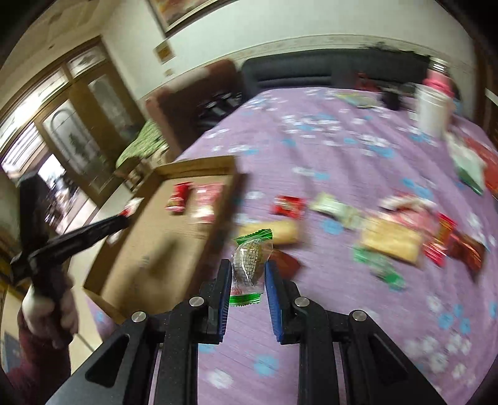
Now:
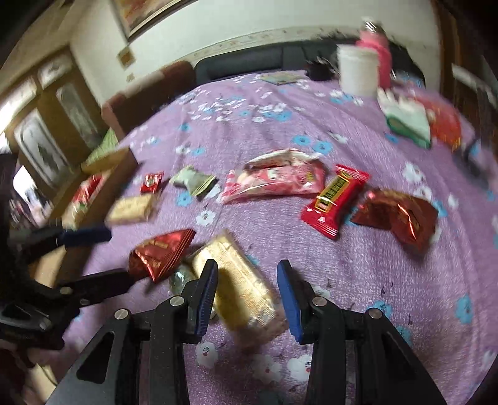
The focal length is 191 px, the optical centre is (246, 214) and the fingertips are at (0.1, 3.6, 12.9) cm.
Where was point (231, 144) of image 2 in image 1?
[352, 175]
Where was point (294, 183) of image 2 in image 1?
[423, 229]
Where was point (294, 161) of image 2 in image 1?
[416, 208]
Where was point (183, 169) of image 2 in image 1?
[321, 196]
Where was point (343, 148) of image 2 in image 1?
[436, 195]
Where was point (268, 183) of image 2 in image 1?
[406, 227]
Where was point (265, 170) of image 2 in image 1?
[399, 213]
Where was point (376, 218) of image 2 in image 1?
[459, 254]
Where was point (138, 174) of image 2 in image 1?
[251, 188]
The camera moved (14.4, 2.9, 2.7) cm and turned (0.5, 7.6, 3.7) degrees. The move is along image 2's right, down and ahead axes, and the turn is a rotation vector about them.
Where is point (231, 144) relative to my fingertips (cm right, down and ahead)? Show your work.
Same point in image 1: (352, 175)
Lens distortion: too large to triangulate
Depth by eye ≈ 24.3 cm
Right of the camera ≈ -2.1 cm
Down from the camera ≈ -9.4 cm
Offset = (right, down, depth) − fingertips = (-2.1, -9.4, 24.3) − (0.1, 3.6, 12.9) = (-2.2, -13.0, 11.4) cm
Between the fingers? no
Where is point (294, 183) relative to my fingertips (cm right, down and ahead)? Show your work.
Same point in image 1: (423, 229)
Lens distortion: too large to triangulate
Depth by eye ≈ 15.5 cm
Right of the camera = (x − centre x) × depth ÷ focal length = (294 − 246) × 15.5 ÷ 191 = 3.9 cm
Down from the camera = (y − centre y) × depth ÷ focal length = (183 − 214) × 15.5 ÷ 191 = -2.5 cm
Offset = (right, down, depth) − fingertips = (3.9, -2.5, 15.5) − (0.1, 3.6, 12.9) = (3.8, -6.1, 2.6) cm
Between the fingers? no
